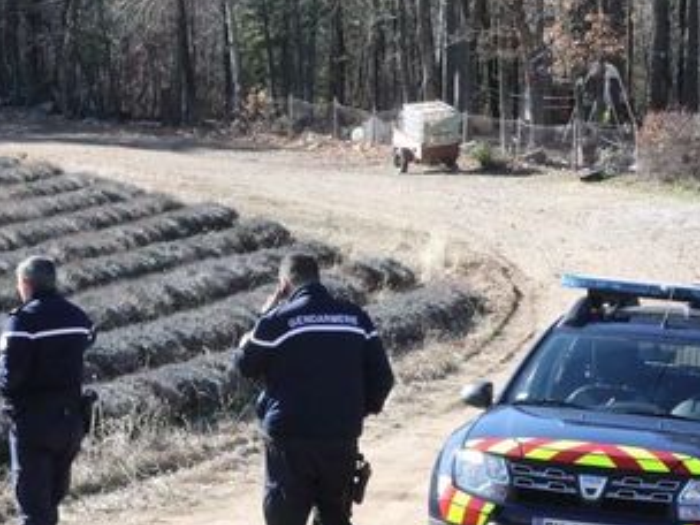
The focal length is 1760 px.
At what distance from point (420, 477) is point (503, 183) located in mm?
25011

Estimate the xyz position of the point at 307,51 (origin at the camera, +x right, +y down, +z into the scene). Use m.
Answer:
(-1.80, -8.90, 74.26)

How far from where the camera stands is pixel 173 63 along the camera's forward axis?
74.7 metres

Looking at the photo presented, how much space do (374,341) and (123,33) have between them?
207ft

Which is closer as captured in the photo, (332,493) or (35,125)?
(332,493)

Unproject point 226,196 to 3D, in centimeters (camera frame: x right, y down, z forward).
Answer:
(-247, -131, 3527)

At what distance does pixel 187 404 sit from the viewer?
16749 millimetres

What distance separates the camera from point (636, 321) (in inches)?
392

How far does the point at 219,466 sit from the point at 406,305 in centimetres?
799

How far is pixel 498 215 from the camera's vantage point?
1314 inches

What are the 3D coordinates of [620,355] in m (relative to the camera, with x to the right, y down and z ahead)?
(1.47, 0.51, 9.60)

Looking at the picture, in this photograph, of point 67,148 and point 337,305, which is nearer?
point 337,305

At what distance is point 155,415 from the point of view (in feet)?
52.5

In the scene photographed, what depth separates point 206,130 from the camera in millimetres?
54579

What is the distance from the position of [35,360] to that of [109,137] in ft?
137

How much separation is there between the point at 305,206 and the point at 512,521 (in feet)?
84.6

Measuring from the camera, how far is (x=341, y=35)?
219 ft

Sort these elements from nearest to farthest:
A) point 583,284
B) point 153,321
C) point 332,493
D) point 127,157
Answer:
point 332,493 → point 583,284 → point 153,321 → point 127,157

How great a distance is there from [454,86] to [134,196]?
913 inches

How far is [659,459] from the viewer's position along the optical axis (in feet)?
27.2

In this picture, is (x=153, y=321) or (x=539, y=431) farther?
(x=153, y=321)

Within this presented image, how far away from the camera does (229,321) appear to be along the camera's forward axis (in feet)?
68.0

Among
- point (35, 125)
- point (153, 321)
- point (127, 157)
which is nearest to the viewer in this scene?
point (153, 321)
